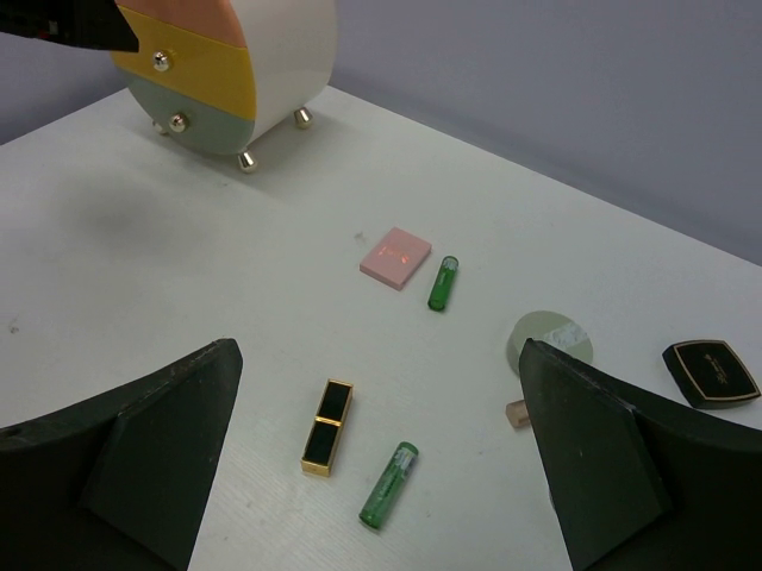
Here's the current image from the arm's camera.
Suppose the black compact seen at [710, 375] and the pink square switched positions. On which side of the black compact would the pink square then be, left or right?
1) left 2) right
2)
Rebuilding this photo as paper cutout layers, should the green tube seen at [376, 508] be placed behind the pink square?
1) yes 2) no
2)
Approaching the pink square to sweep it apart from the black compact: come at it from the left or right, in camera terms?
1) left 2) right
2)
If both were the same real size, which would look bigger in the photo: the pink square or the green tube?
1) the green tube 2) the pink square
1)
